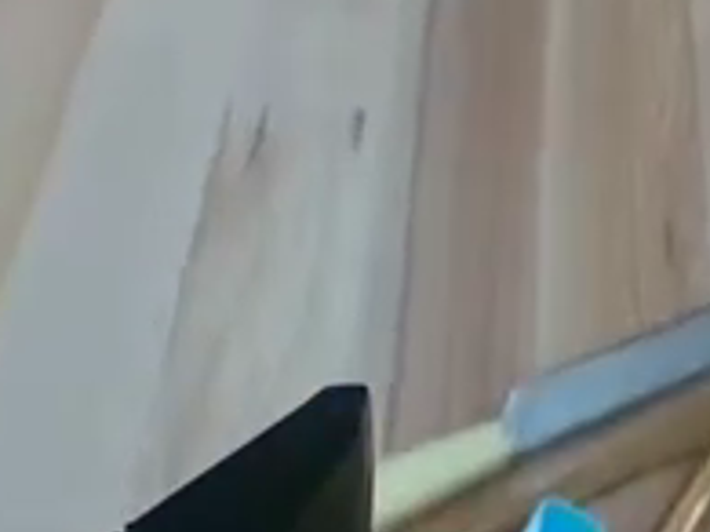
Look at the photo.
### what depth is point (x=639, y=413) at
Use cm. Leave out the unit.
26.5

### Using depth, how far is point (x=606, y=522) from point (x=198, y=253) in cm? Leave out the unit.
12.1

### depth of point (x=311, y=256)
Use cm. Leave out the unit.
29.9

